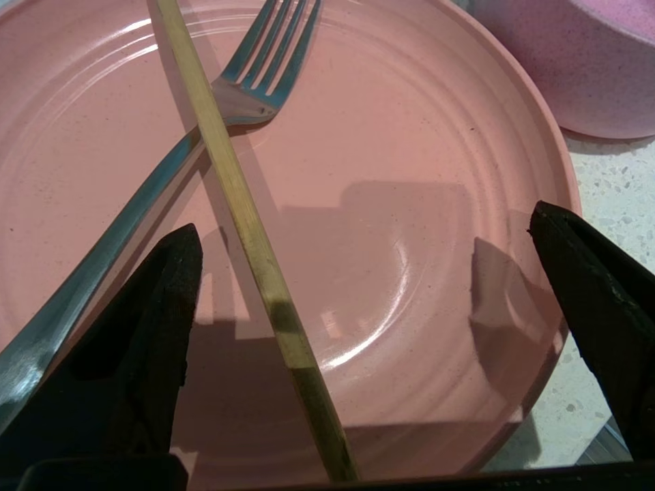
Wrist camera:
Looking through the camera, the pink bowl seen at (627, 61) is about 5 inches away.
Comparing how far the silver fork seen at (135, 198) and the pink plate seen at (402, 123) are from the camera, the nearer is the silver fork.
The spot at pixel (238, 356) lies at roughly 5 inches from the camera.
Along the camera's viewing axis, the spot at pixel (247, 337) is 5 inches out.
